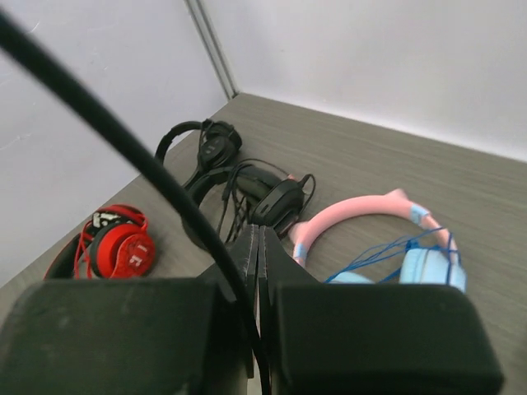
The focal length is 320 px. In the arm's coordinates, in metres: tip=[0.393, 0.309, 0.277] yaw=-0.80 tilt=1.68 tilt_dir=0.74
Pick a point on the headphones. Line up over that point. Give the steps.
Headphones: at (121, 253)
Where the gripper would land: (334, 394)
Offset right in the image: about -0.257 m
Offset up in the image: about 0.172 m
Image right, in the arm's axes = (cos(yaw), sin(yaw)) = (cos(-0.80), sin(-0.80)) = (0.697, -0.717)
Image up, in the arm's axes = (-sin(yaw), cos(yaw)) = (0.717, 0.697)
Move = offset right * image right + offset up * image up = -0.257 * (0.697, -0.717) + 0.172 * (0.717, 0.697) = (-0.056, 0.304) m
Goal = tip + move = (0.393, 0.309) + (-0.056, 0.304) = (0.337, 0.613) m
Length of the move = sqrt((-0.056)^2 + 0.304^2) = 0.309 m
Lined up before moving (within 0.02 m)? 0.309 >= 0.02, so no
